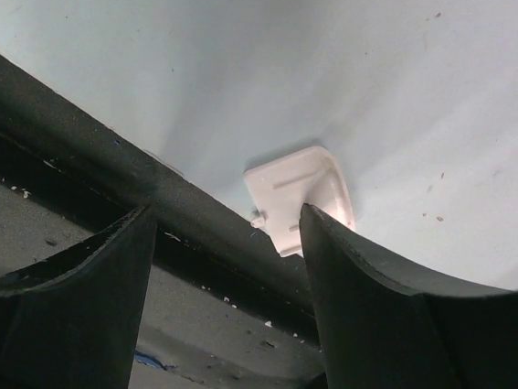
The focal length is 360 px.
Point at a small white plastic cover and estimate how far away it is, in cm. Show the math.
Position in the image: (308, 176)
Opposite edges: (251, 222), (345, 186)
Span in the image = √((345 − 251)² + (222 − 186)²) = 101 px
Actual span ≈ 4.1 cm
Distance = focal length × actual span / span in the image = 360 × 4.1 / 101 = 14.6 cm
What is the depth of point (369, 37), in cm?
11.6
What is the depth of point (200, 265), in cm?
17.4
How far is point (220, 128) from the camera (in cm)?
12.9
